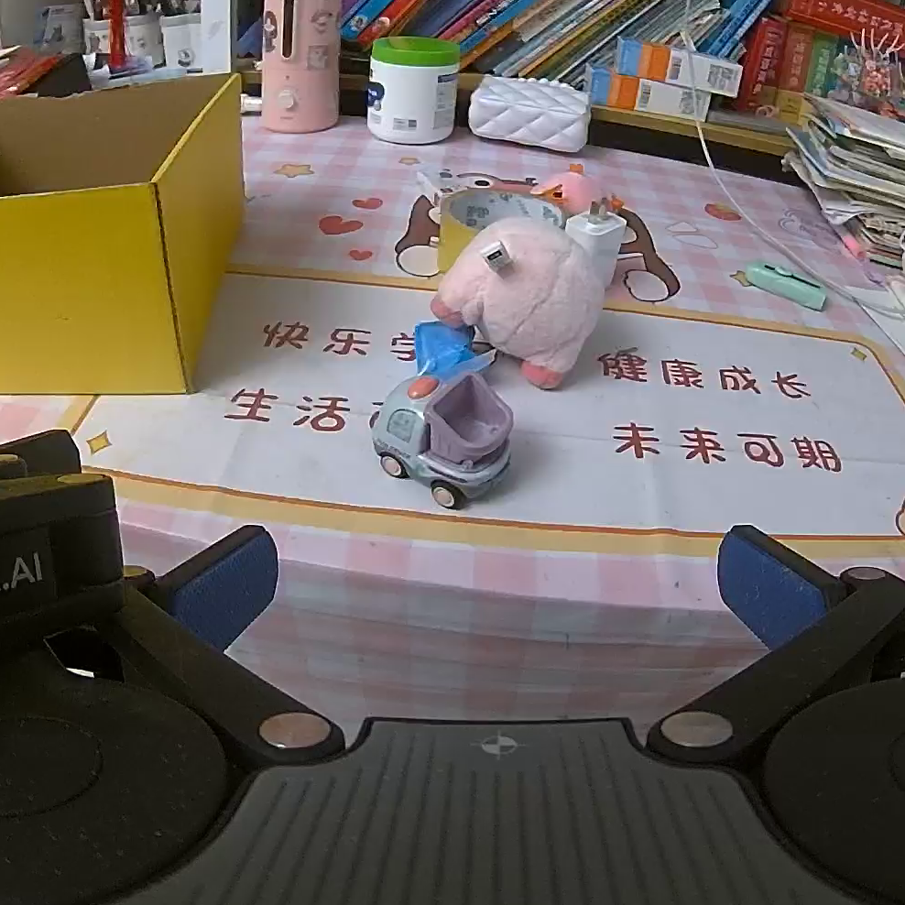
Operator: Work out which of the jar at 414,71 and the toy car is closer to the camera.
Robot: Between the jar at 414,71 and the toy car, the one that comes first in depth is the toy car.
Operator: gripper aperture needed for the toy car? (in centimeters)
Robot: Edge to edge, the toy car spans 6.2 centimeters.
Operator: How far from the camera would you say the box at 32,245 is? (in centimeters)
Robot: From the look of it, the box at 32,245 is 26.6 centimeters from the camera.
